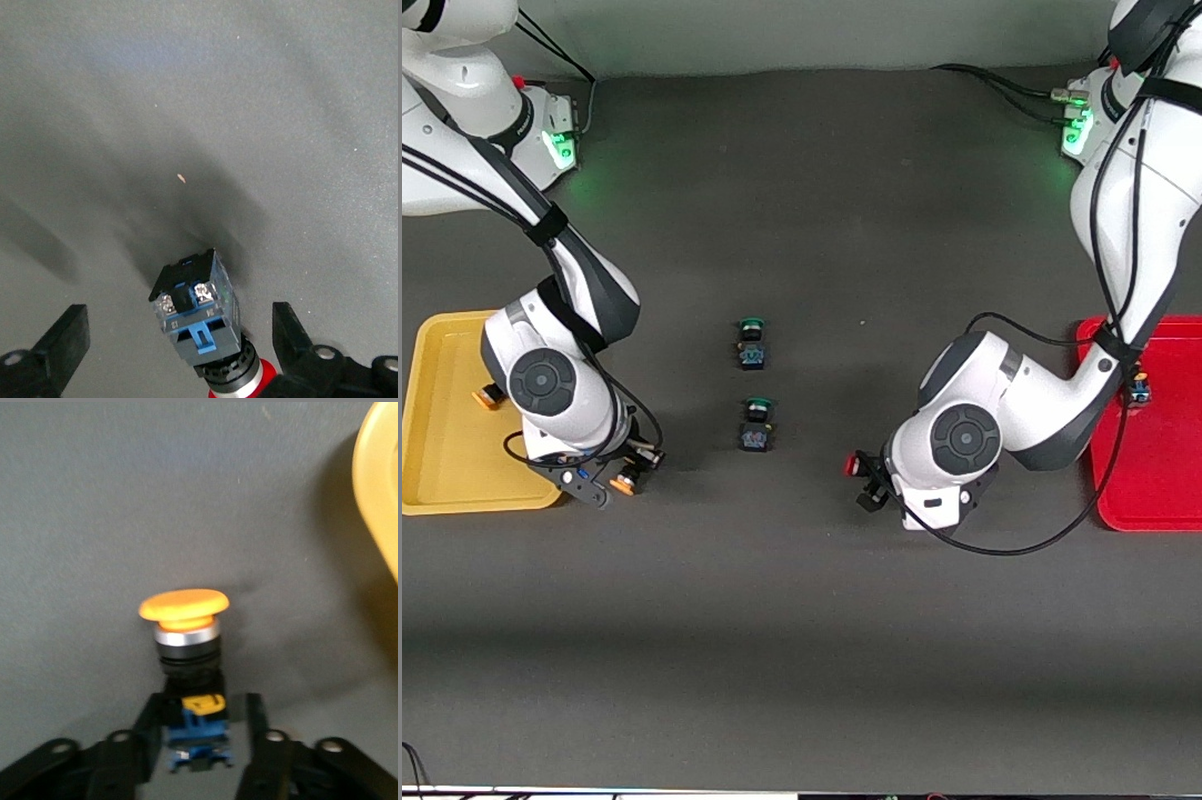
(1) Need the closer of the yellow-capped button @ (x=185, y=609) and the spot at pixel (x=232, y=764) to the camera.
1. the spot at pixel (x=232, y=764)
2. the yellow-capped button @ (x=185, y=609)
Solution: 2
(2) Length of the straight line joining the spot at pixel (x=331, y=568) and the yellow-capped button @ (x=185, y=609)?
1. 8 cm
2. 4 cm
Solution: 1
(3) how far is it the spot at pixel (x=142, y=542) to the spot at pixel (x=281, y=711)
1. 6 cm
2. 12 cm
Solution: 2
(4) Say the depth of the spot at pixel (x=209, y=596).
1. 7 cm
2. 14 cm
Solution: 2
